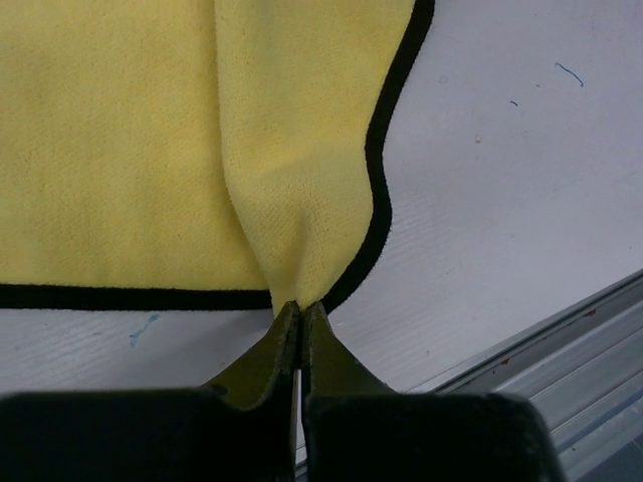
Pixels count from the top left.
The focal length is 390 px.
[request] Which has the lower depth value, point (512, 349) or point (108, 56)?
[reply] point (108, 56)
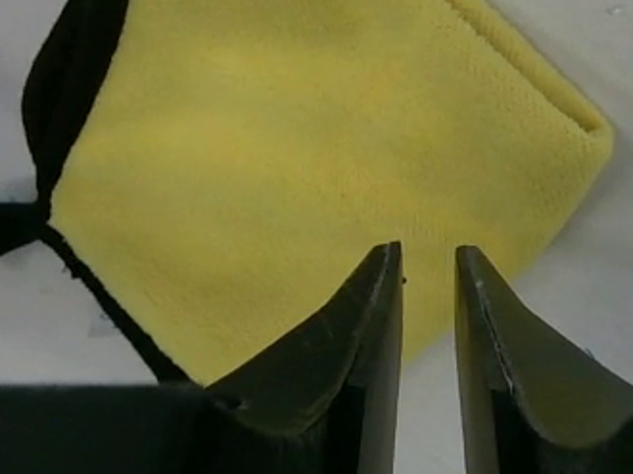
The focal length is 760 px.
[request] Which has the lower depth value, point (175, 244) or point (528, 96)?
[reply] point (528, 96)
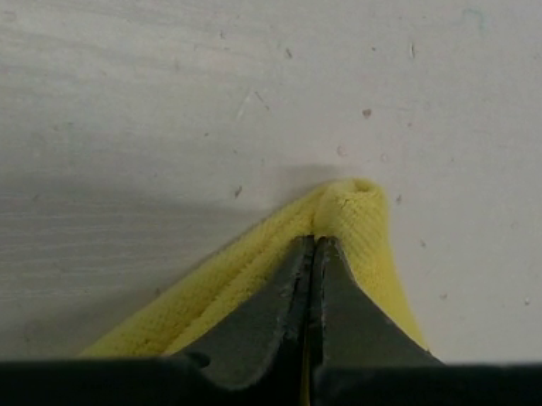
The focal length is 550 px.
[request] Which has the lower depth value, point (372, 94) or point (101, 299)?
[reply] point (101, 299)
